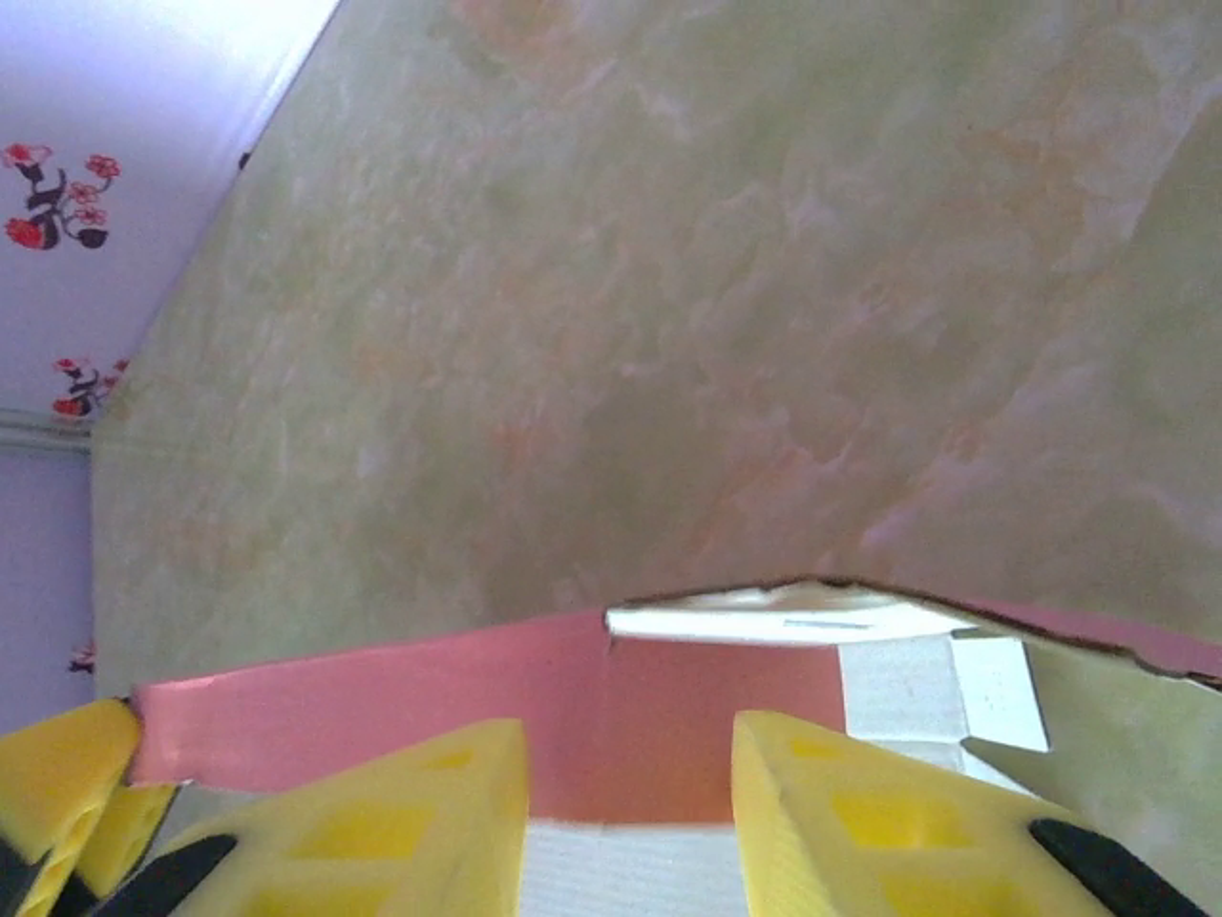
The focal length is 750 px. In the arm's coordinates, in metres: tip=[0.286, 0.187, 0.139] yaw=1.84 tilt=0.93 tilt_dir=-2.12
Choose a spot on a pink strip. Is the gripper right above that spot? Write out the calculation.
Pink strip: at (613, 711)
Going straight down, the gripper lands at: (976, 670)
Gap right in the picture ~ -0.026 m
Gap up in the picture ~ 0.000 m
Picture right, in the arm's axes = (cos(yaw), sin(yaw)) = (cos(1.84), sin(1.84)) = (-0.266, 0.964)
Picture up, in the arm's axes = (-sin(yaw), cos(yaw)) = (-0.964, -0.266)
Move = gap right * picture right + gap up * picture up = -0.026 * (-0.266, 0.964) + 0.000 * (-0.964, -0.266) = (0.007, -0.025) m
Goal = tip + move = (0.286, 0.187) + (0.007, -0.025) = (0.293, 0.162) m
Length of the move = sqrt(0.007**2 + (-0.025)**2) = 0.026 m
Lined up (within 0.02 m)? 0.026 >= 0.02, so no
